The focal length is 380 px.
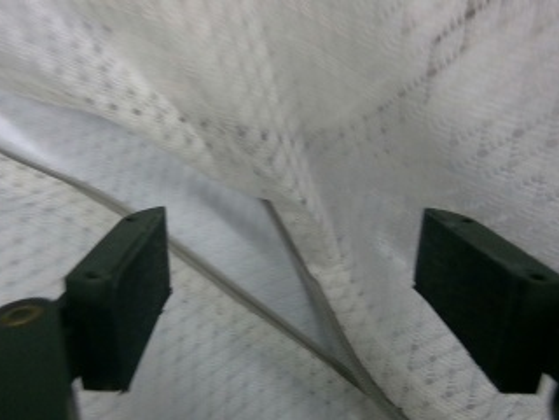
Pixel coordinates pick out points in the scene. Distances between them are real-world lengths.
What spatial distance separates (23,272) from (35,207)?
26 mm

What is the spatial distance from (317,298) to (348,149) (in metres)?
0.055

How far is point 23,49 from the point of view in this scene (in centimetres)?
14.1

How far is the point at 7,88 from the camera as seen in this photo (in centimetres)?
14.6

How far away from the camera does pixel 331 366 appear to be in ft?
0.471

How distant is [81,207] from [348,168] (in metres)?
0.102

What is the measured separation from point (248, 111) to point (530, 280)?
0.101 m

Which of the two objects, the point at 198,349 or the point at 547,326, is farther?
the point at 198,349

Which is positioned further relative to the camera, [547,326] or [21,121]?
[21,121]

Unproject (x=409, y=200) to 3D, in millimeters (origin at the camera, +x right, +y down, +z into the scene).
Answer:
(44, -3, 131)

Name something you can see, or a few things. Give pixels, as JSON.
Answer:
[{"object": "mesh", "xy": [458, 132]}]

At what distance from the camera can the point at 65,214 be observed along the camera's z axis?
0.468 feet

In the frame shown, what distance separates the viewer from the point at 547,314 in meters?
0.069

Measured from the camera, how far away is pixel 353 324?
146 mm

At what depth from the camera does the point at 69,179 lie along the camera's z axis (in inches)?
5.71

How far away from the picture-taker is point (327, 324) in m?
0.146

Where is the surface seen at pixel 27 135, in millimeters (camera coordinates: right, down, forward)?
(-101, -30, 146)

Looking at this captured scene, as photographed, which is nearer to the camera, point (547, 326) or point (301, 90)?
point (547, 326)
